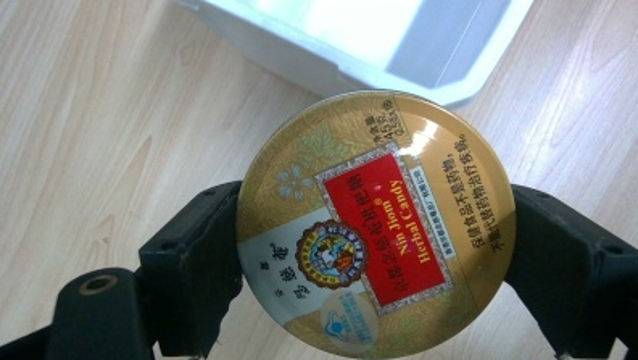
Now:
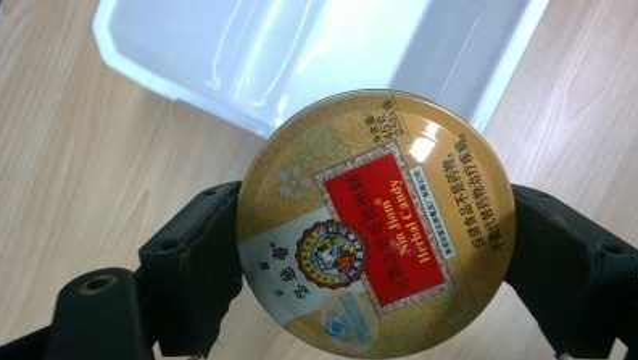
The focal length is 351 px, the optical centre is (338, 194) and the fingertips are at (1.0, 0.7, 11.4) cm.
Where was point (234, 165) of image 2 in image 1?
[240, 113]
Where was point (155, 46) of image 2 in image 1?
out of view
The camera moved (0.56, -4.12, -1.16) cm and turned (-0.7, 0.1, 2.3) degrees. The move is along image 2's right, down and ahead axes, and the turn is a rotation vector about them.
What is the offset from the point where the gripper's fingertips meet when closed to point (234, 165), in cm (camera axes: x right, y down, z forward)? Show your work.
Same point in image 1: (240, 113)
Lens distortion: small
With the camera's turn undone = (240, 113) rotated by (0.7, -0.1, -2.3) degrees = (236, 112)
Disparity in y = 112 - 165 = -53 px
Pixels from centre = 112 - 194 = -82 px
Depth = (focal length * move down - pixels from centre * move ahead) / disparity = (351 * (-4.12) - (-82) * (-1.16)) / (-53) = (-1446.12 - 95.12) / (-53) = -1541.24 / (-53) = 29.1 cm
Right of the camera = (x - centre x) * depth / focal length = (234 - 338) * 29.1 / 351 = -8.6 cm
Down from the camera = (y - centre y) * depth / focal length = (165 - 194) * 29.1 / 351 = -2.4 cm
Offset = (right, down, depth) - fingertips = (-8.6, -2.4, 29.1) - (1.0, 0.7, 11.4) = (-9.6, -3.1, 17.7) cm
Would closing now pinch that exact spot? no
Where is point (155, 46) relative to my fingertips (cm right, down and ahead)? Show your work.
Same point in image 1: out of view, so can't triangulate
Depth by eye ≈ 18.9 cm
Right of the camera = (x - centre x) * depth / focal length = (155 - 338) * 18.9 / 351 = -9.9 cm
Down from the camera = (y - centre y) * depth / focal length = (46 - 194) * 18.9 / 351 = -8.0 cm
Offset = (right, down, depth) - fingertips = (-9.9, -8.0, 18.9) - (1.0, 0.7, 11.4) = (-10.9, -8.7, 7.5) cm
Would closing now pinch that exact spot? no
